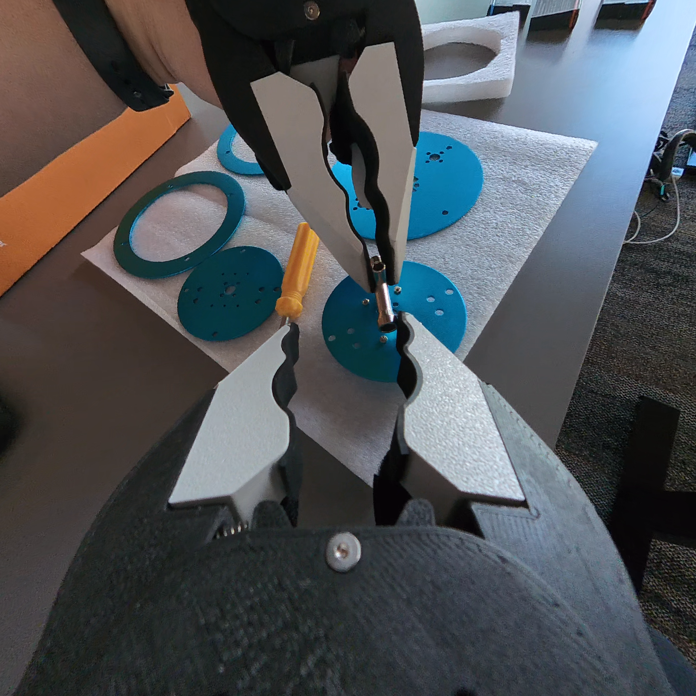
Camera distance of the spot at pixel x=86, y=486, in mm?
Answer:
170mm
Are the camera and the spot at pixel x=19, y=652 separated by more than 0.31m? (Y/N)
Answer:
N
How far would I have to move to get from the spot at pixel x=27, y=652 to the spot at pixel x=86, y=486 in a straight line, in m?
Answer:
0.072m
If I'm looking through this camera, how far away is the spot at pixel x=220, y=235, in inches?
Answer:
9.2in
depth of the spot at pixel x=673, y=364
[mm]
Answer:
772mm
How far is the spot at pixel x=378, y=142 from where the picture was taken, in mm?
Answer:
133mm
